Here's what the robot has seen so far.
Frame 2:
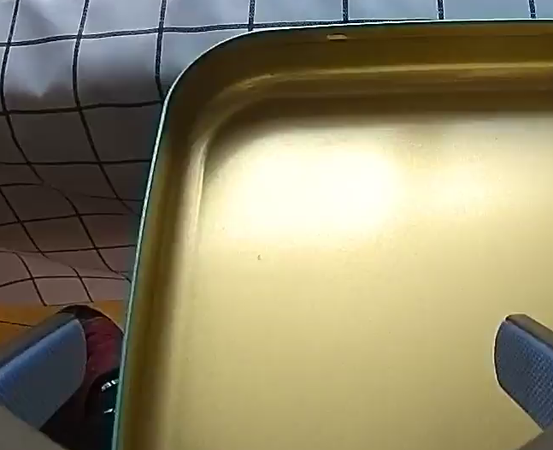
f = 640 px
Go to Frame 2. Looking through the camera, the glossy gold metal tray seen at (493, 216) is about 22.1 centimetres away.
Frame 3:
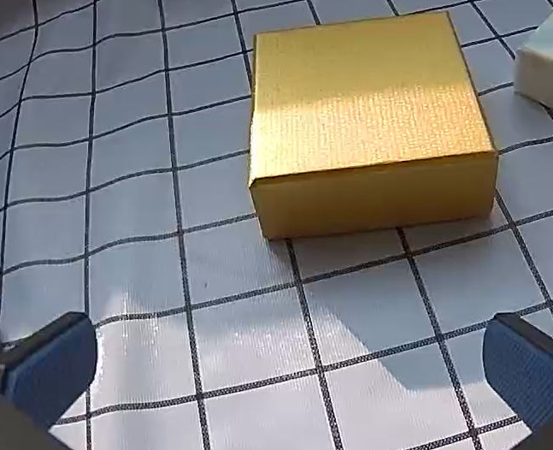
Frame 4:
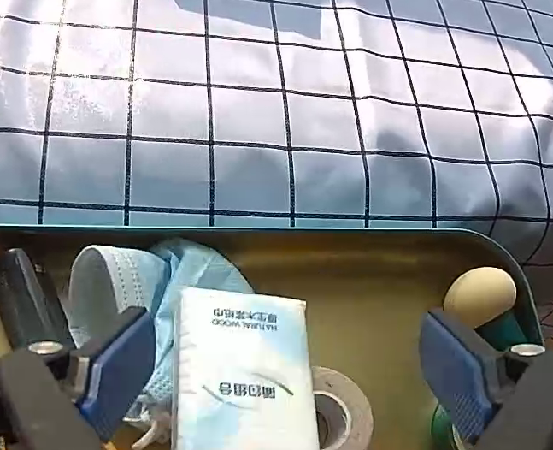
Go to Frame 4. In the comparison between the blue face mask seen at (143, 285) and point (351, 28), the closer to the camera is the blue face mask seen at (143, 285).
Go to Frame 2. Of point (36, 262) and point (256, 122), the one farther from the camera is point (36, 262).
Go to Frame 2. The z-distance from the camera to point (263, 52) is 24.4 centimetres.
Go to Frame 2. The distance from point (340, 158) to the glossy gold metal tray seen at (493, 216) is 6.1 centimetres.
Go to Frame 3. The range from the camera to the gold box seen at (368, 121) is 22.0 centimetres.
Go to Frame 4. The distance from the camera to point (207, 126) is 31.3 centimetres.
